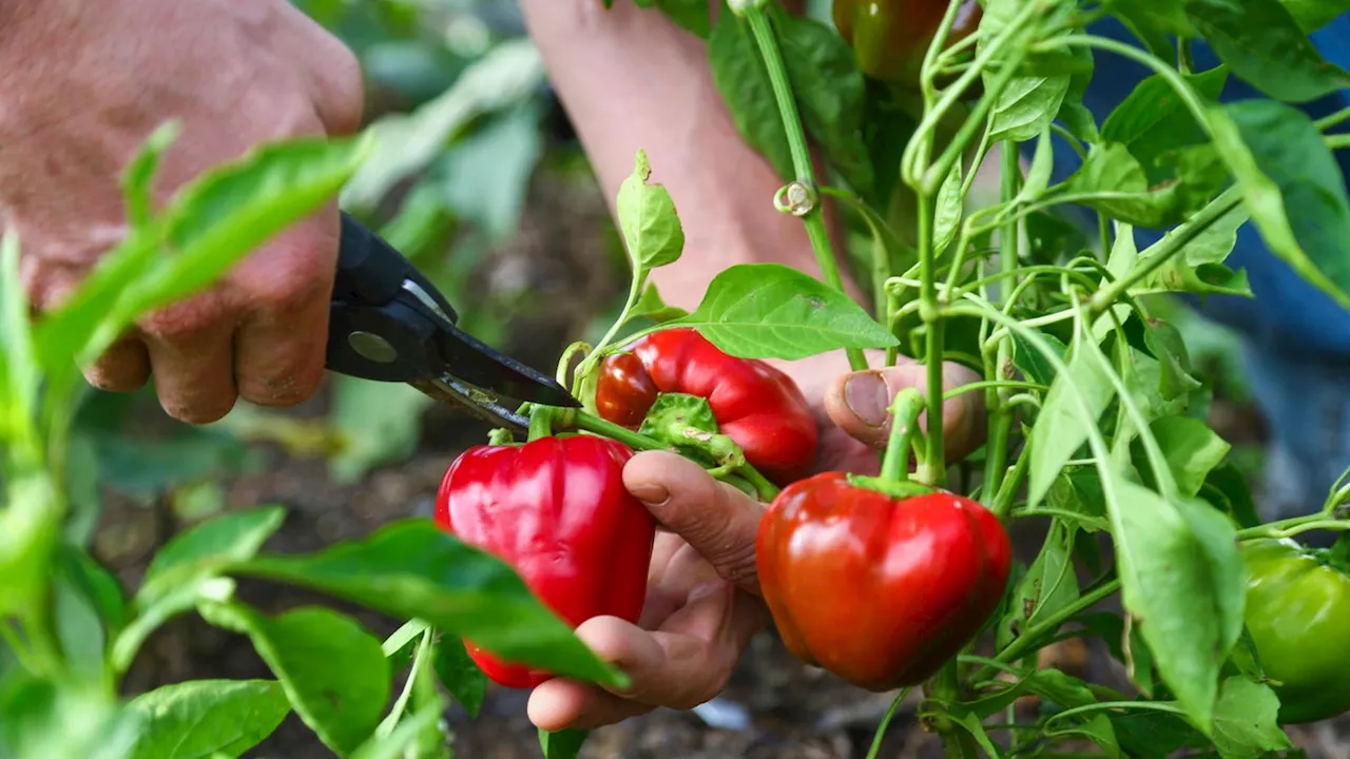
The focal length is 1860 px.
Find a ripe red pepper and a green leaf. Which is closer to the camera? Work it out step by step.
Ripe red pepper: at (554, 529), depth ≈ 61.7 cm
Green leaf: at (442, 595), depth ≈ 41.1 cm
Comparison: 41.1 < 61.7
Closer: green leaf
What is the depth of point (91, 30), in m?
0.601
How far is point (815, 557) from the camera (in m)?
0.561
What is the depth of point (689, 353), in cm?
69.5
